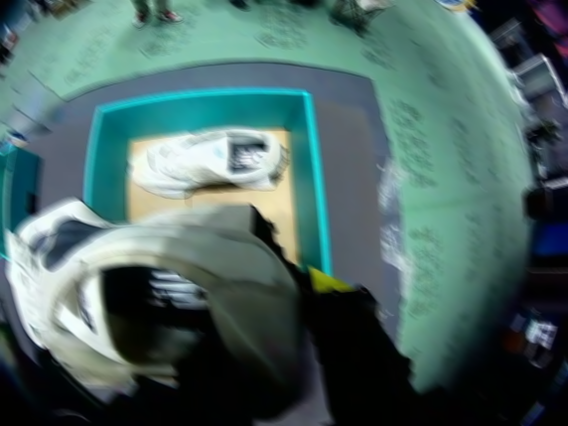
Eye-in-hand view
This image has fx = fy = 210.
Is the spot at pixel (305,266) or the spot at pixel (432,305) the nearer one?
The spot at pixel (305,266).
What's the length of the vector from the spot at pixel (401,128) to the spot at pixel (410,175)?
0.42 m.
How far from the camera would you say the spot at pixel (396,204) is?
1.39 m.
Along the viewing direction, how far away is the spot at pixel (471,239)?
1.60 m.
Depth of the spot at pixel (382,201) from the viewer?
1.37 m.
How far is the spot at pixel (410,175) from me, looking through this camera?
1.44 m.
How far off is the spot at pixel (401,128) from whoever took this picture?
1.47 m.
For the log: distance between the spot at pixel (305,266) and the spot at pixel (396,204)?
1.30 m.
